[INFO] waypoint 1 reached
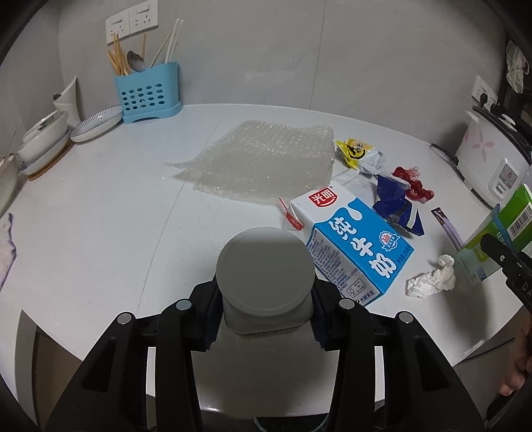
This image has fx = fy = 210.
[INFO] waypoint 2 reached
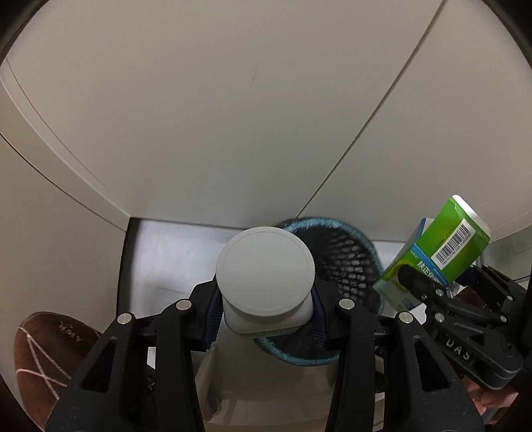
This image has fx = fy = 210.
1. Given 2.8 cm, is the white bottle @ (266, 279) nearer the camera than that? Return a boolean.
False
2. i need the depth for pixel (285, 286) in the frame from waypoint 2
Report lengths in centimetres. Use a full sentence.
By my estimate, pixel (285, 286) in the frame from waypoint 2 is 7 cm from the camera.
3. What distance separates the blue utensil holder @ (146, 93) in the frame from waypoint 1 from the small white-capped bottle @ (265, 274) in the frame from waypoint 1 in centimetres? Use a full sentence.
The distance of the blue utensil holder @ (146, 93) in the frame from waypoint 1 from the small white-capped bottle @ (265, 274) in the frame from waypoint 1 is about 48 cm.
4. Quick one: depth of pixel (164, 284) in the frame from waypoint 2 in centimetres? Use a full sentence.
The depth of pixel (164, 284) in the frame from waypoint 2 is 54 cm.
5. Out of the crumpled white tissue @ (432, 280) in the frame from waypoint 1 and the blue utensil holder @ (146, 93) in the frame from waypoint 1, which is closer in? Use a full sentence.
Looking at the crumpled white tissue @ (432, 280) in the frame from waypoint 1 and the blue utensil holder @ (146, 93) in the frame from waypoint 1, what sits nearer the lens is the crumpled white tissue.
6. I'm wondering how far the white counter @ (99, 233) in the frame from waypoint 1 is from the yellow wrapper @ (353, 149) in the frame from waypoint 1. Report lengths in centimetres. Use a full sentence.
The vector from the yellow wrapper @ (353, 149) in the frame from waypoint 1 to the white counter @ (99, 233) in the frame from waypoint 1 has a length of 37 cm.
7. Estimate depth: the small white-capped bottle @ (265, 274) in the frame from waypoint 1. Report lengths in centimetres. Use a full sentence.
The estimated depth of the small white-capped bottle @ (265, 274) in the frame from waypoint 1 from the camera is 7 cm.
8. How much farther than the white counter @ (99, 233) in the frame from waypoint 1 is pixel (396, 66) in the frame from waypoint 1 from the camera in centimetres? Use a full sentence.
Behind the white counter @ (99, 233) in the frame from waypoint 1, at a greater camera distance, sits pixel (396, 66) in the frame from waypoint 1, by 13 cm.
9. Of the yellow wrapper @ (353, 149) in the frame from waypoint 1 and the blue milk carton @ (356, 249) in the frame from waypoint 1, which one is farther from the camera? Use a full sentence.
Given the blue milk carton @ (356, 249) in the frame from waypoint 1 and the yellow wrapper @ (353, 149) in the frame from waypoint 1, the farther one from the lens is the yellow wrapper.
